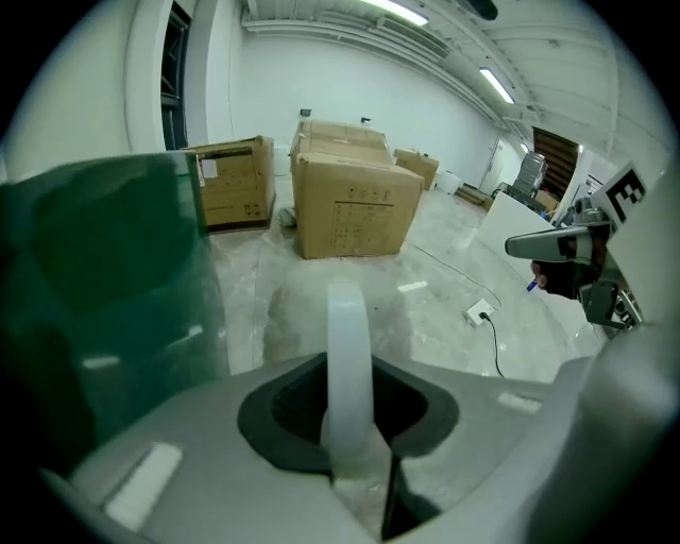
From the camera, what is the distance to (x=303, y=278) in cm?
68.9

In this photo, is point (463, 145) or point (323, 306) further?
point (463, 145)

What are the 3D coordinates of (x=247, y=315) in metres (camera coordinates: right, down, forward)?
(-0.339, 0.148, 0.523)

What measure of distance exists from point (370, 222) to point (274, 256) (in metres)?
0.494

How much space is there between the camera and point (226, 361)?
1.278 ft

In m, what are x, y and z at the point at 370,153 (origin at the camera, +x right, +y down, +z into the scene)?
(0.167, -0.689, 0.779)

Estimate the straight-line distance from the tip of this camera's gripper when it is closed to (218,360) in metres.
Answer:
0.433

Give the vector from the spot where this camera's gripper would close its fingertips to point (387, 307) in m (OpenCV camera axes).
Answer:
(0.182, 0.083, 0.525)

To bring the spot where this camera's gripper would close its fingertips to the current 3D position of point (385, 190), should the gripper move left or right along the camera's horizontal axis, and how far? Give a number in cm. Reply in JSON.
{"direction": "right", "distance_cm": 17.5}

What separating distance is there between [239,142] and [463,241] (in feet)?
5.936

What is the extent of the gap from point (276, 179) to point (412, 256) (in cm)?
204.2

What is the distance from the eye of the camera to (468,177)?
3.374m

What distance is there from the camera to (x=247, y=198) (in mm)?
776

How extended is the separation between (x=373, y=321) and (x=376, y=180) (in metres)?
0.548

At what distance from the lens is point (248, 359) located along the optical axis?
41.6 cm

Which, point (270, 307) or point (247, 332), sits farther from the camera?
point (270, 307)

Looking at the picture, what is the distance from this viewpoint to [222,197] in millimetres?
723

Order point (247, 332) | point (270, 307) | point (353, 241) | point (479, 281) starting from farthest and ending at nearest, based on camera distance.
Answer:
point (479, 281) > point (353, 241) > point (270, 307) > point (247, 332)

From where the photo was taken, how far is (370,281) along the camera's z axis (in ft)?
2.398

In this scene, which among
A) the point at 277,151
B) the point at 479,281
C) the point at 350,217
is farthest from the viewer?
the point at 277,151

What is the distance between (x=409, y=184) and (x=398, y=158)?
278.6 cm

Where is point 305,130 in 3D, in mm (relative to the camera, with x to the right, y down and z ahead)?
(-187, -763, 668)

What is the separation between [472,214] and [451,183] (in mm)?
1380

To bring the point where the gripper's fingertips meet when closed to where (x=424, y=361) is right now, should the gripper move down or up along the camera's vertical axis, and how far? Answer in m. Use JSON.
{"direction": "down", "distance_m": 0.251}

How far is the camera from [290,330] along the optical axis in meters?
0.509

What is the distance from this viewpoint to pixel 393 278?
0.765m

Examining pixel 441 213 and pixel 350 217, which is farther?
pixel 441 213
